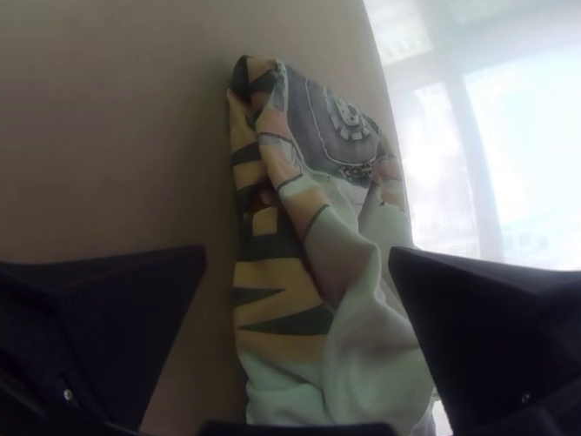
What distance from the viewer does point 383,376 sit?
12.6 centimetres

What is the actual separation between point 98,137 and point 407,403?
0.197 m

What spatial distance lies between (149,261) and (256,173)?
0.104m

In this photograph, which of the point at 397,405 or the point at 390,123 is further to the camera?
the point at 390,123

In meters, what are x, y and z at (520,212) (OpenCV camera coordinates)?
(0.546, 0.008, 0.560)

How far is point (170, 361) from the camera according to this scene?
0.130 m

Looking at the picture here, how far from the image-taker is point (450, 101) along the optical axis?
671 millimetres

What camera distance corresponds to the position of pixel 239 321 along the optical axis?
156mm

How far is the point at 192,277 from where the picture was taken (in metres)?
0.101

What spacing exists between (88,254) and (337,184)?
0.515 feet

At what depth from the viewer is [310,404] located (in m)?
0.133

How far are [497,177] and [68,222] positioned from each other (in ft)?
2.573

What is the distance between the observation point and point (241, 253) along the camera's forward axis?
175mm

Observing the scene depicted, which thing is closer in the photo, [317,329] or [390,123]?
[317,329]

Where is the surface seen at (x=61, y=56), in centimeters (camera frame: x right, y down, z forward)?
(-11.2, -7.2, 9.6)

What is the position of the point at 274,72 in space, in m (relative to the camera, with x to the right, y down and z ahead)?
(-0.011, -0.093, 0.175)

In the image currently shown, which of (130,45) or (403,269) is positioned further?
(130,45)

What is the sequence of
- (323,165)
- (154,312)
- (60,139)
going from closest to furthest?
(154,312) → (60,139) → (323,165)

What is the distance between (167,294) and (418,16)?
100.0cm

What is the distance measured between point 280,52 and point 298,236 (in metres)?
0.193

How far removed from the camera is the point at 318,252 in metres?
0.145

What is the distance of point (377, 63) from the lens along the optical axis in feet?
1.789

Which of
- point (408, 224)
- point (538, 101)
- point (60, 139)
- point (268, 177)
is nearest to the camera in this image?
point (60, 139)
